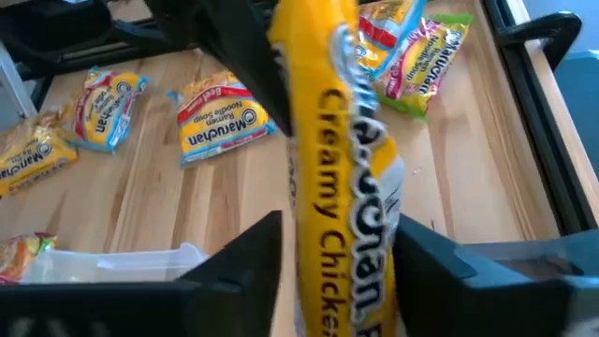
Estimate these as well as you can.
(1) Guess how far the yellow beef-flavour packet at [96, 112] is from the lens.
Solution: 436 mm
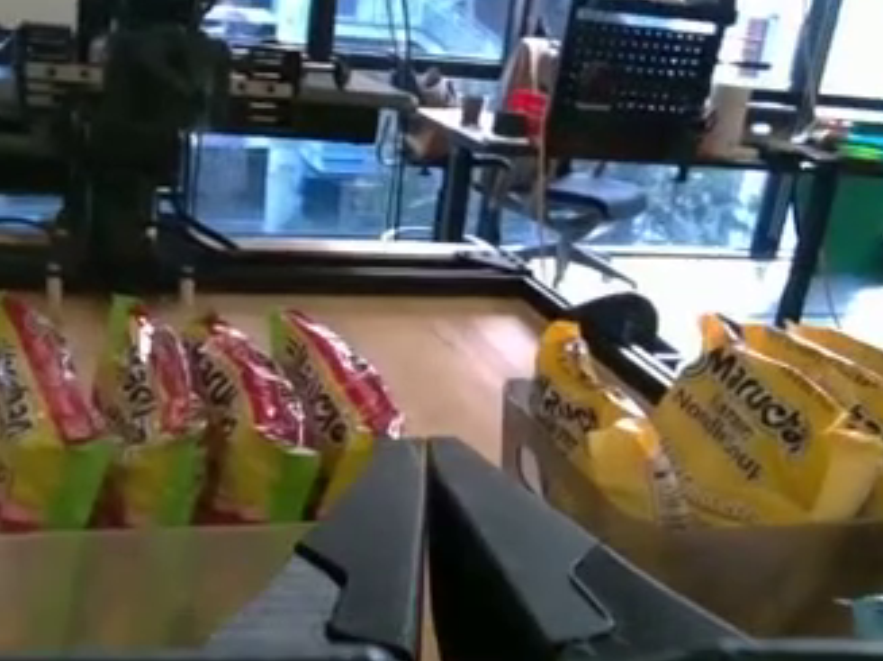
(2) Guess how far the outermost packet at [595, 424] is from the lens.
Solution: 350 mm
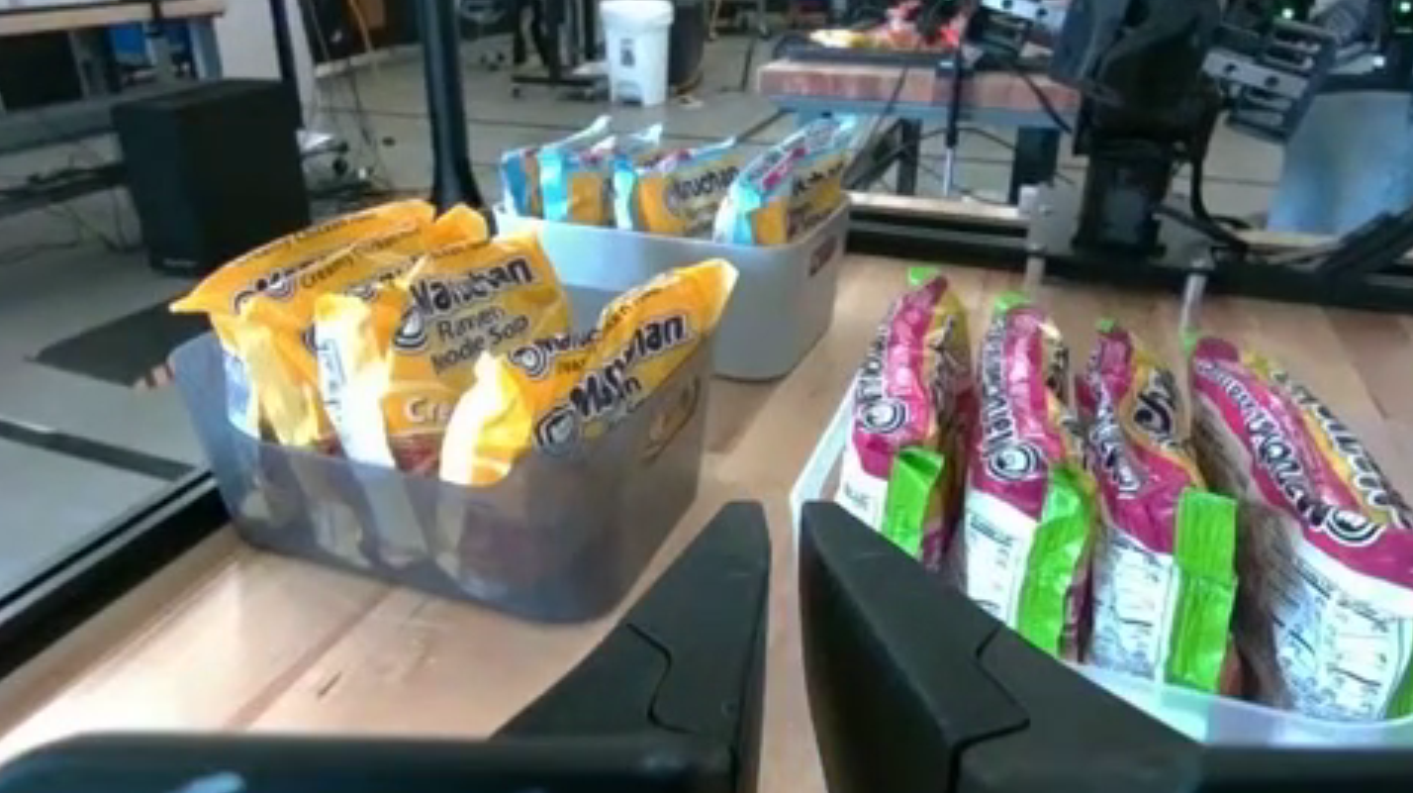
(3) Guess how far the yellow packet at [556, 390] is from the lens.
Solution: 320 mm
